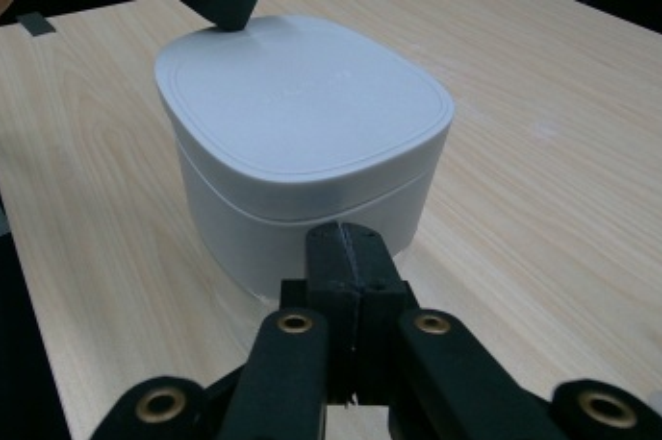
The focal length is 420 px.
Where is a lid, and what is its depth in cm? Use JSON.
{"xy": [305, 112], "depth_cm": 11.3}
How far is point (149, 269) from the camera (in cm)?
21.4
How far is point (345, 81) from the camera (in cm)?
12.3
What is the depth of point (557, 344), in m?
0.195
